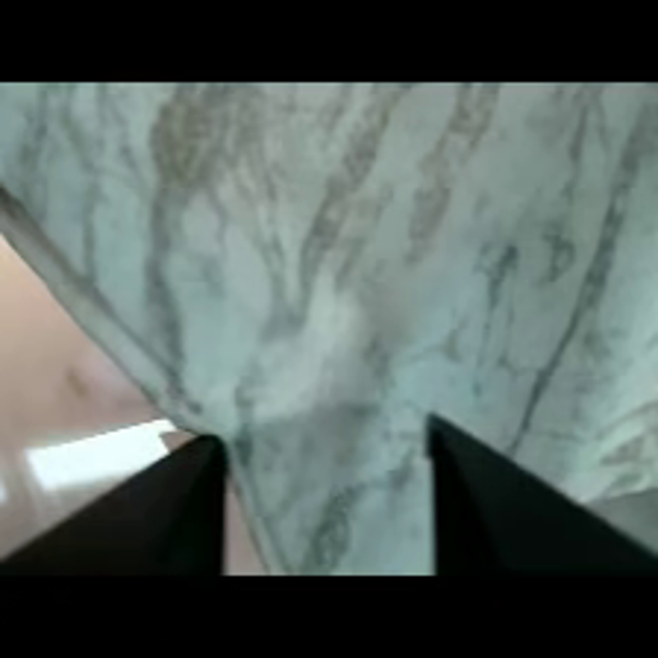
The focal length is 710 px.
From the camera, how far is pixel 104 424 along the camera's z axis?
14.1cm

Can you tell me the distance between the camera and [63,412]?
13.5 cm

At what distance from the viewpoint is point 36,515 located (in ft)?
0.469

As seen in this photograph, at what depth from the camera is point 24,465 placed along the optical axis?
136mm

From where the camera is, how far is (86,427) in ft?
0.457
